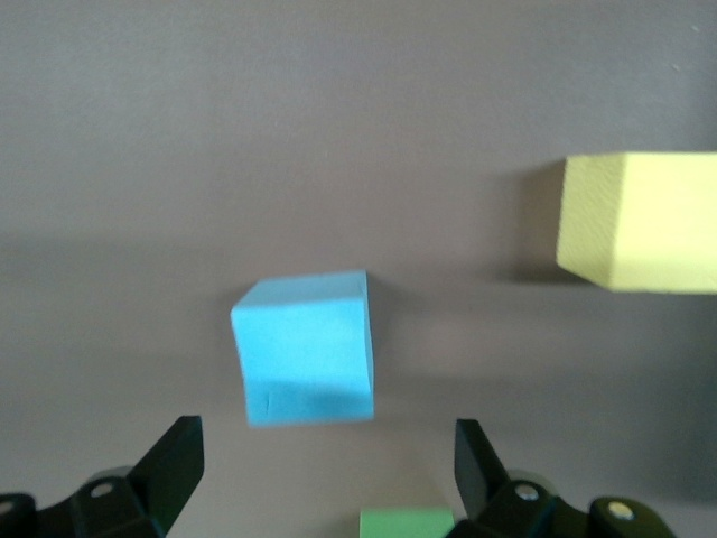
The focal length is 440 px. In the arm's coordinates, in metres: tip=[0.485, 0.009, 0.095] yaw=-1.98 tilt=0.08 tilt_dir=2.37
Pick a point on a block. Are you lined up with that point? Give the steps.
Block: at (306, 348)
Spot straight below the gripper: (338, 388)
Offset right in the picture ≈ -0.014 m
Offset up in the picture ≈ 0.019 m
Picture right, in the arm's axes = (cos(yaw), sin(yaw)) = (cos(-1.98), sin(-1.98)) = (-0.398, -0.917)
Picture up, in the arm's axes = (-sin(yaw), cos(yaw)) = (0.917, -0.398)
Move = offset right * picture right + offset up * picture up = -0.014 * (-0.398, -0.917) + 0.019 * (0.917, -0.398) = (0.023, 0.005) m
Goal = tip + move = (0.485, 0.009) + (0.023, 0.005) = (0.508, 0.014) m
Distance to move = sqrt(0.023^2 + 0.005^2) = 0.024 m
Lined up (within 0.02 m)? 0.024 >= 0.02, so no
